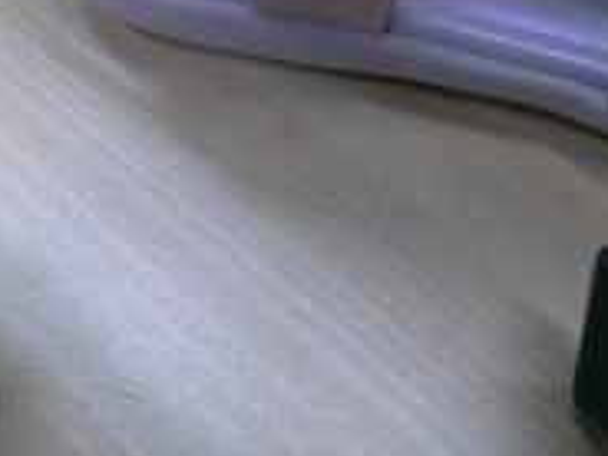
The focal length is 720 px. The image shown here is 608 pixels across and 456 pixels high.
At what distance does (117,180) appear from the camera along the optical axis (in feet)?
0.378

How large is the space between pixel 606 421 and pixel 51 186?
8.7cm

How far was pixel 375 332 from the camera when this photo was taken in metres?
0.106

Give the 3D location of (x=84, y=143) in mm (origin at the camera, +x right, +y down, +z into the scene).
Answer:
(-37, -14, 118)

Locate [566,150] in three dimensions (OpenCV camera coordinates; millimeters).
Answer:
(43, -13, 125)

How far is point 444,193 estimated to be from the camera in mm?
119

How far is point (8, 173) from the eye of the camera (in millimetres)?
114

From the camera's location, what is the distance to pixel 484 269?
0.113m

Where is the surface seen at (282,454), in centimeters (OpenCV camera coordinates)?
(-0.3, 3.1, 9.6)

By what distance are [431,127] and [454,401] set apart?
0.155ft

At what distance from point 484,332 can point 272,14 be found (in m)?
0.060

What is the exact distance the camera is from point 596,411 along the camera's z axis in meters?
0.099

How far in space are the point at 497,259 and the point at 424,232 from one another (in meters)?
0.011

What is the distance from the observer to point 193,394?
0.326ft

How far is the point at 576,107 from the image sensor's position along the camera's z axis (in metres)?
0.121

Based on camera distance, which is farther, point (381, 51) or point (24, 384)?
point (381, 51)

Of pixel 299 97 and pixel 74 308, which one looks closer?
pixel 74 308

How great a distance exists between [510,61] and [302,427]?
2.61 inches

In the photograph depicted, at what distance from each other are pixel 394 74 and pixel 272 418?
6.1cm

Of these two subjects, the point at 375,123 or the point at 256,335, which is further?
the point at 375,123

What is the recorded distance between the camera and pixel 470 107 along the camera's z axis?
12.8 cm
